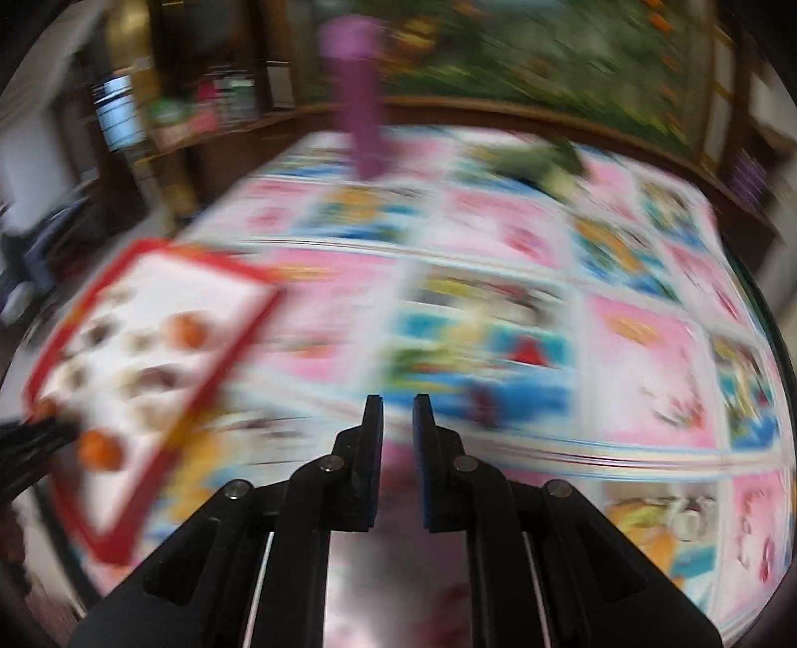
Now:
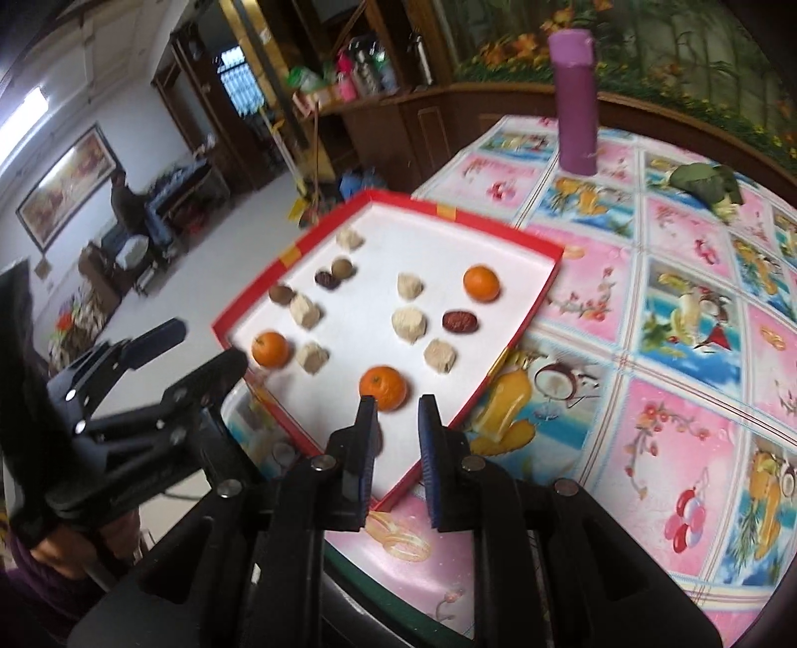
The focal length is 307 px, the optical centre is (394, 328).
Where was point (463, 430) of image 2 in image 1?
[160, 495]
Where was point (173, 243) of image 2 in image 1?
[55, 289]
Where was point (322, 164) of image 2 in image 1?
[184, 198]
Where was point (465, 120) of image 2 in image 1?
hidden
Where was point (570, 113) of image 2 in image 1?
[351, 112]
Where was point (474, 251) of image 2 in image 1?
[205, 292]
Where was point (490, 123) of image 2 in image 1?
hidden
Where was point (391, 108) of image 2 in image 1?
[243, 136]
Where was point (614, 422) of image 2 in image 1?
hidden
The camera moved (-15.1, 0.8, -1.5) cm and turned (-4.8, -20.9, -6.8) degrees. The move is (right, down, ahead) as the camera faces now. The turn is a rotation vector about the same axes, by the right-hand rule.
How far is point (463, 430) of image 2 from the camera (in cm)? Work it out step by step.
Match in image 1: (160, 495)
Lens distortion: too large to triangulate
Estimated depth ≈ 20.1 cm
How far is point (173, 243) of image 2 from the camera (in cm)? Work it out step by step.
Match in image 1: (55, 289)
Lens distortion: too large to triangulate
Estimated depth ≈ 281.2 cm
